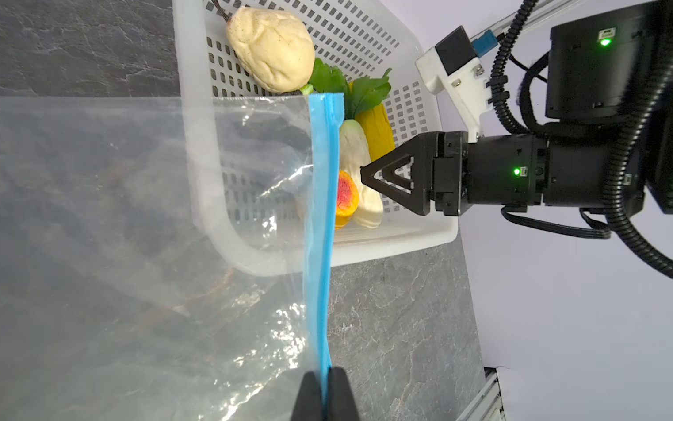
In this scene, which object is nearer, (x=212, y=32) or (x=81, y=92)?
(x=81, y=92)

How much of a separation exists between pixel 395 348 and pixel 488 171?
27.8 centimetres

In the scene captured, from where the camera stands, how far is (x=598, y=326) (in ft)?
2.00

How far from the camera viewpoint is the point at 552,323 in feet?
2.13

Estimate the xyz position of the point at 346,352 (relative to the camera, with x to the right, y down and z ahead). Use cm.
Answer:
(1.1, 15.7, 35.1)

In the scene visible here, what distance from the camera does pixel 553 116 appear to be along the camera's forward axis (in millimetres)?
224

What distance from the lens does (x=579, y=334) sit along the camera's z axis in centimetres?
62.5

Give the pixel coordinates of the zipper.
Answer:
(323,187)

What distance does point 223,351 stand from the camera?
0.791 feet

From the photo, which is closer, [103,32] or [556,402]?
[103,32]

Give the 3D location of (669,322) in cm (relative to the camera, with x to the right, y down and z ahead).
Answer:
(58.2, 18.6, 55.7)

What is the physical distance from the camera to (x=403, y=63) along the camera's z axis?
43.3cm

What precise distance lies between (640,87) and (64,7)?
1.255 feet

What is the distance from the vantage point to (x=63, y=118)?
0.19 meters

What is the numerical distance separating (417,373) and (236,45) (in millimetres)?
466

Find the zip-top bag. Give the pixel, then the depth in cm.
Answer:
(95, 234), 19.1 cm

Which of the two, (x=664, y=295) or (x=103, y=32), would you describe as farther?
(x=664, y=295)

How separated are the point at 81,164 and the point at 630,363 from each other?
2.855 ft

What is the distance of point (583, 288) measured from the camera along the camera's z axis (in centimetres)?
62.3
